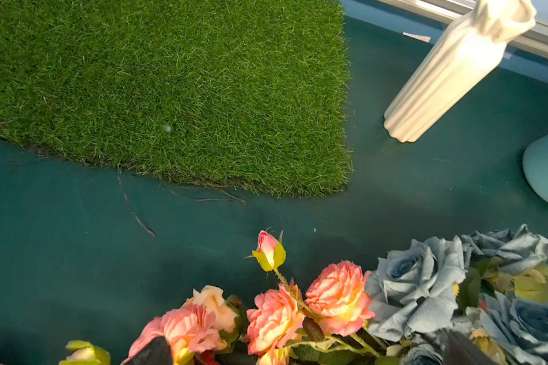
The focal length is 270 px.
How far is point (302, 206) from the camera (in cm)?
32.1
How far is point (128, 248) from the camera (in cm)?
27.6
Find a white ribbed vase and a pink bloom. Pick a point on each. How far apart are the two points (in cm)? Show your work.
White ribbed vase: at (465, 56), depth ≈ 24.2 cm
Pink bloom: at (337, 299), depth ≈ 24.1 cm
Difference in the image plane ≈ 23.0 cm
Depth difference = 24.2 - 24.1 = 0.1 cm
Total distance = sqrt(difference in the image plane^2 + depth difference^2) = sqrt(23.0^2 + 0.1^2) = 23.0 cm
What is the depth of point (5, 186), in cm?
27.2
